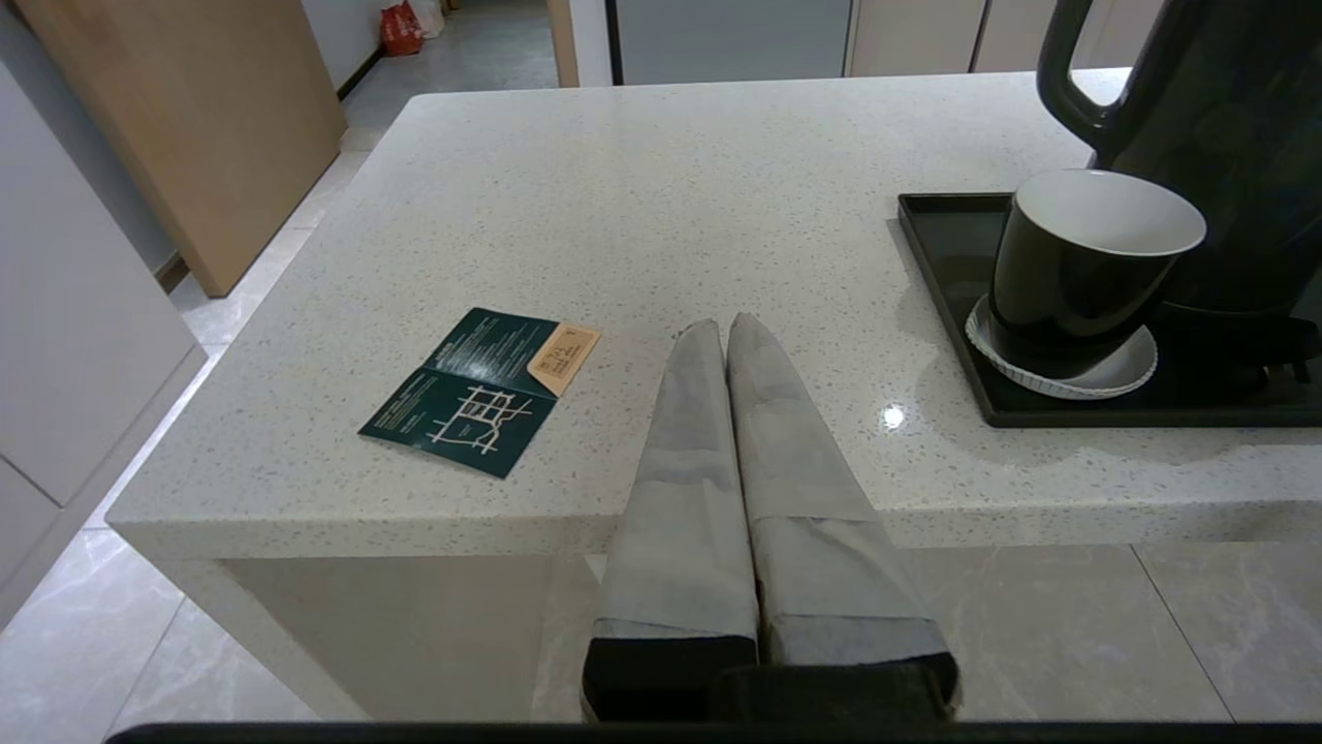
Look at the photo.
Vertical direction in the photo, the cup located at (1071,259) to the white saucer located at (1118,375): down.
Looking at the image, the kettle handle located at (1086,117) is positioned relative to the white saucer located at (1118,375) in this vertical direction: up.
